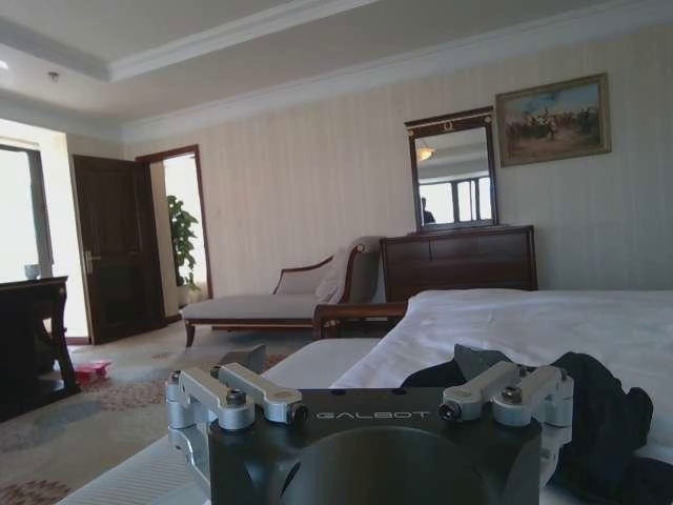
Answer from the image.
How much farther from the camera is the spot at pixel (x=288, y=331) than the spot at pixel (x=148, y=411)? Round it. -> about 1.7 m
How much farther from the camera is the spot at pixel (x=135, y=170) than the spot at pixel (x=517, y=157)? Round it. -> about 1.3 m
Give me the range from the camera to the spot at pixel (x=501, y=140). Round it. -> about 3.4 m
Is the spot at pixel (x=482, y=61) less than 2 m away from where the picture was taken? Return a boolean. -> false
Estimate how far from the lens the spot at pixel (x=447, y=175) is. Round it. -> about 3.6 m
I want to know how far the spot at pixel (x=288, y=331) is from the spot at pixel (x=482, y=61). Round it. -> about 3.0 m
